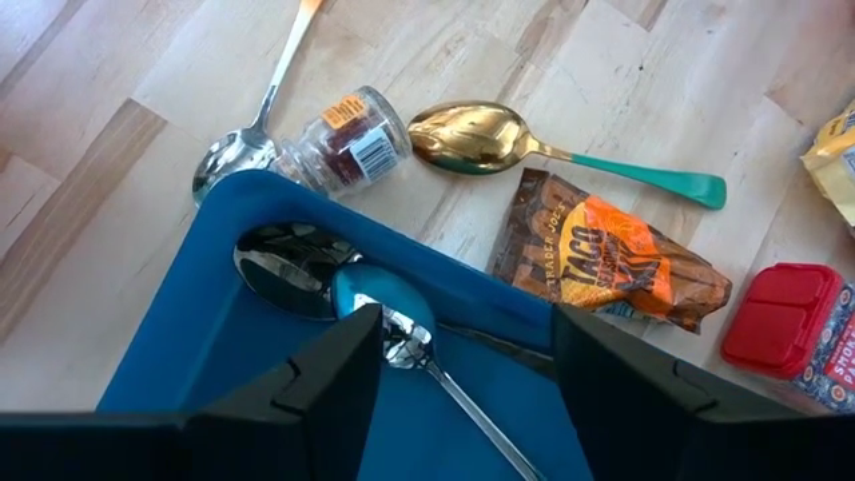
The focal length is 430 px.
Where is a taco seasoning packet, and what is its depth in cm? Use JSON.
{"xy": [583, 255], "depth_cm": 23.2}
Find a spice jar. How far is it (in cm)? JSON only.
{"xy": [352, 146], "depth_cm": 19.2}
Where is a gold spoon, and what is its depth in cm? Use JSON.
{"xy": [473, 139], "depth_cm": 22.9}
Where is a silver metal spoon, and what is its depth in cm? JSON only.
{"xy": [245, 151], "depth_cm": 20.5}
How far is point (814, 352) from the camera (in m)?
0.219
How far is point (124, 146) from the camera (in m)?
0.215
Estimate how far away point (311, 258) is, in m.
0.182
